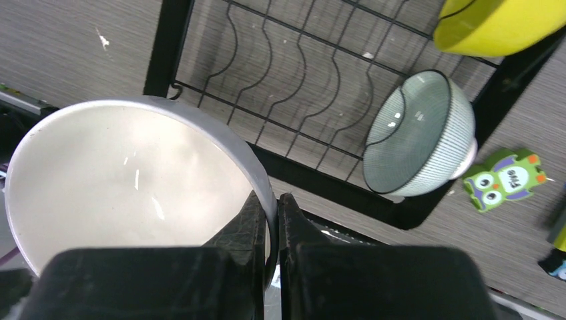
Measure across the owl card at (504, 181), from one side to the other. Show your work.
True size ≈ 5.4 cm
Opposite edges: (494, 153), (512, 200)
Size in the image = √((512 − 494)² + (200 − 153)²) = 50 px
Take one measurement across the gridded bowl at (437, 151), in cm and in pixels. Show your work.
True size ≈ 10.3 cm
Opposite edges: (371, 189), (465, 95)
Size in the image = √((465 − 371)² + (189 − 95)²) = 133 px
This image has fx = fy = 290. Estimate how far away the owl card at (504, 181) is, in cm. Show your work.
Depth = focal length × true size ÷ size in the image = 290 × 5.4 ÷ 50 = 31.3 cm
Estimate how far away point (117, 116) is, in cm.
13.4
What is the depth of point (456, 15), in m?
0.24
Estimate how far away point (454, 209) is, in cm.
33.9
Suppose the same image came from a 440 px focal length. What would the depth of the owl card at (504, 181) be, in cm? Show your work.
Depth = focal length × true size ÷ size in the image = 440 × 5.4 ÷ 50 = 47.5 cm
